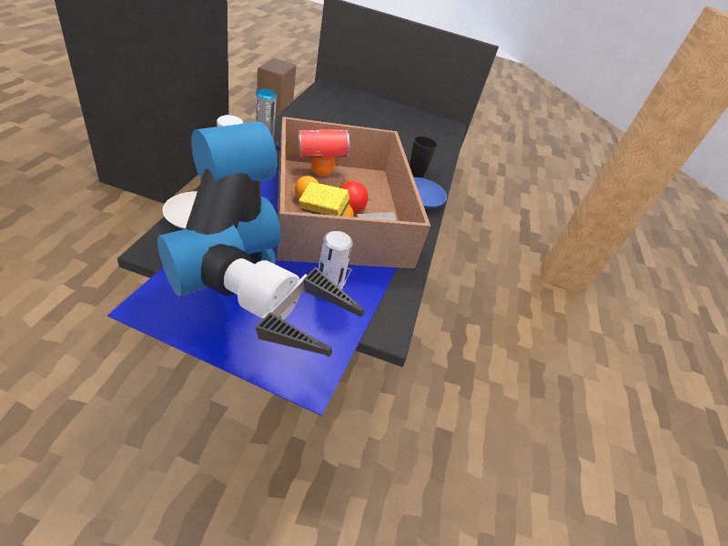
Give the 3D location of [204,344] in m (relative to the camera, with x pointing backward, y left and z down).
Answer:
(-0.743, 0.266, 0.119)

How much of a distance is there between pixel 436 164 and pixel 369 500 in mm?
994

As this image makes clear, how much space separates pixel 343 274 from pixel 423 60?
1.028 meters

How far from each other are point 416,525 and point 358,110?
1.292m

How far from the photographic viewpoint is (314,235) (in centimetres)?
88.4

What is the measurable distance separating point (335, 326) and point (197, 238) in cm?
29.2

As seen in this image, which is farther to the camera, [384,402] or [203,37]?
[203,37]

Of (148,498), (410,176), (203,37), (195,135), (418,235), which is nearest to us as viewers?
(195,135)

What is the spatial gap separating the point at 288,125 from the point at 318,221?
15.58 inches

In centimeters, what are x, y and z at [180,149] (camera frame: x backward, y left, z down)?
(-196.3, 80.6, -54.2)

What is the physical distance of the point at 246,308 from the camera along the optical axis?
2.123 feet

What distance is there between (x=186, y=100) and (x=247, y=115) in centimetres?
87.4

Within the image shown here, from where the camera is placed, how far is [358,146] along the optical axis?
1.191m

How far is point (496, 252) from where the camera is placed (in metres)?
2.199

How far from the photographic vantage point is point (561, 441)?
4.926ft

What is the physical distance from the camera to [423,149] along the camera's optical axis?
120.2cm

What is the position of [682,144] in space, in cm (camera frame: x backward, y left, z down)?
(-157.7, -112.7, -45.5)

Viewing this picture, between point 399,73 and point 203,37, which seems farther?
point 203,37

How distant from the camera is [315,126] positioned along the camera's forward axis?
44.85 inches

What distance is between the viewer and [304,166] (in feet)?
3.904

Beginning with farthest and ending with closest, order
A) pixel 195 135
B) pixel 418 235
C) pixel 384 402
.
pixel 384 402
pixel 418 235
pixel 195 135

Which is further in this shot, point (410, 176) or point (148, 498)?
point (148, 498)

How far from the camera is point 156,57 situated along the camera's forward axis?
5.313 ft
